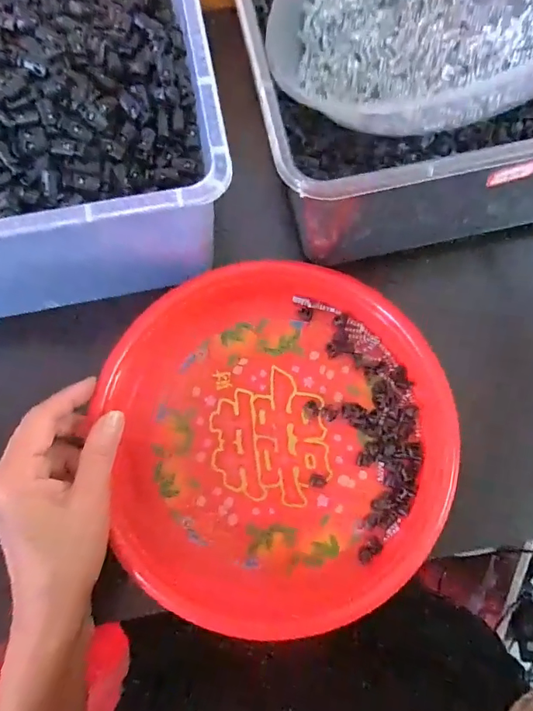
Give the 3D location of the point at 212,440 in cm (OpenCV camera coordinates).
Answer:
(-3.7, 6.1, 35.0)

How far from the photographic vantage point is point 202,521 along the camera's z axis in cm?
33.4

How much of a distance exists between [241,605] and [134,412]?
0.146 meters

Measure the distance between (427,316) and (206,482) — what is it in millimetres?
520

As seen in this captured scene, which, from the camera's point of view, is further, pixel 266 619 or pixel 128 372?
pixel 128 372

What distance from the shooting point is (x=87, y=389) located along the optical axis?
337mm

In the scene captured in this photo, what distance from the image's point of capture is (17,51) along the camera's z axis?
1.046 feet

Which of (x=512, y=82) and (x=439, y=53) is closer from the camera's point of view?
(x=512, y=82)

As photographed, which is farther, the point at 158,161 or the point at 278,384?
the point at 278,384

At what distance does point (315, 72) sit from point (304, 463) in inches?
11.45

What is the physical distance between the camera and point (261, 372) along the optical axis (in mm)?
363

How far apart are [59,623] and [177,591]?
2.66 inches

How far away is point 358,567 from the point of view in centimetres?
31.9

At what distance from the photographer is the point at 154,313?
0.362 meters

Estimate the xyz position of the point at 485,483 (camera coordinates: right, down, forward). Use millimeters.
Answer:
(333, 195, 736)

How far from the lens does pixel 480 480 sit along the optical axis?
2.437 feet

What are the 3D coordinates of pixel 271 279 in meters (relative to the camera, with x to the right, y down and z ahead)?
(0.005, -0.058, 0.379)

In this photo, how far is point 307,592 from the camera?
0.314 meters

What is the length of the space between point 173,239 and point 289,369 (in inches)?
4.93

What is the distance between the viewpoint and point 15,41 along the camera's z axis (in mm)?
324

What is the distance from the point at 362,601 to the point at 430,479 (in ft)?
0.290
